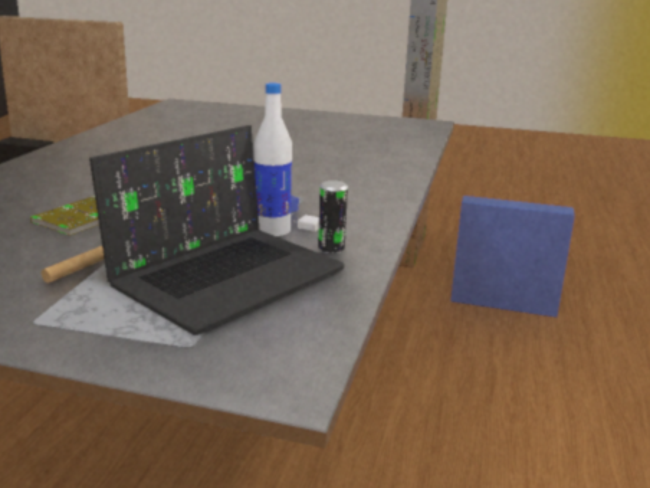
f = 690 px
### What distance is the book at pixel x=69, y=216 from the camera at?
1.44 m.

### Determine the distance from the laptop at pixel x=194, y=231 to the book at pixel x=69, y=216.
0.34 m.

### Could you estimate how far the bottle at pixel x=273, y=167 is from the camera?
1.35 m.

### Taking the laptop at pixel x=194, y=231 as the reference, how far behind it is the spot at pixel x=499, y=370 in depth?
0.99 m.

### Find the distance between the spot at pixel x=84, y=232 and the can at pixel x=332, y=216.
0.52 m.

